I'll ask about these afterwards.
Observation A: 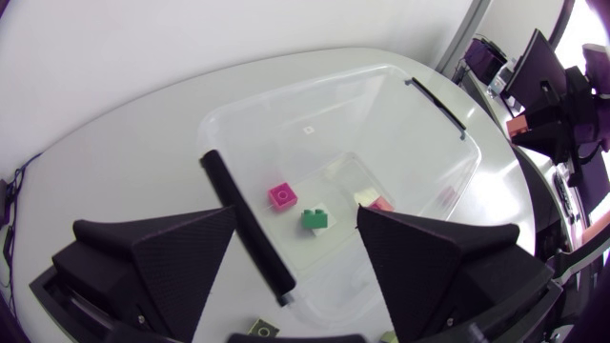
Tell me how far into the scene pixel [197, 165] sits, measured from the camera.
The camera is 33.4 centimetres from pixel [197, 165].
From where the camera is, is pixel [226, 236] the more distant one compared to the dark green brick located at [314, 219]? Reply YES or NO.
NO.
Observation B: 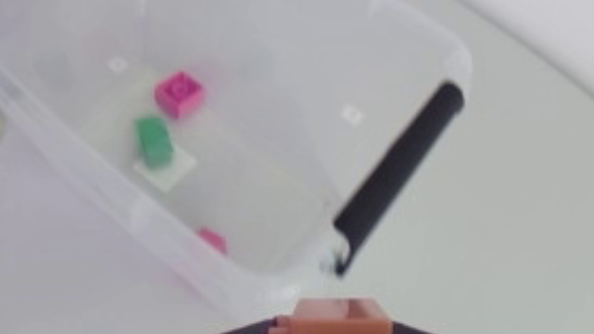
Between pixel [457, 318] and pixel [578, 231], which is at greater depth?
Looks like pixel [578, 231].
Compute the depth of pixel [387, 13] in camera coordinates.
About 26.4 centimetres.
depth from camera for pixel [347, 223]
Estimated at 18.2 centimetres.
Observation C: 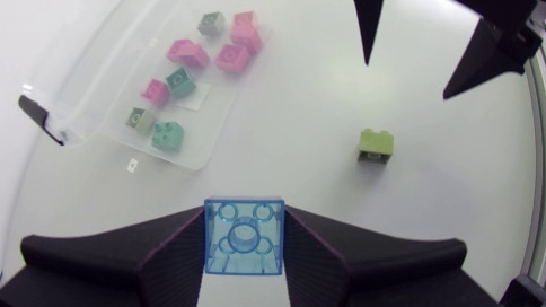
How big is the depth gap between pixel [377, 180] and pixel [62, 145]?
10.9 centimetres, approximately.
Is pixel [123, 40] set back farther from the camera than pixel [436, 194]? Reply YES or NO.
NO.
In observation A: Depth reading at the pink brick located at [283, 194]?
Its depth is about 30.7 centimetres.
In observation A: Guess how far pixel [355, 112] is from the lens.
Estimated at 29.9 centimetres.
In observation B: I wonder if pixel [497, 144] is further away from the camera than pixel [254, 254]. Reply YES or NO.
YES.
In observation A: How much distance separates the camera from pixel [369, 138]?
35.7 centimetres or so.
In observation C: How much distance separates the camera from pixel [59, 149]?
37.2 centimetres from the camera.
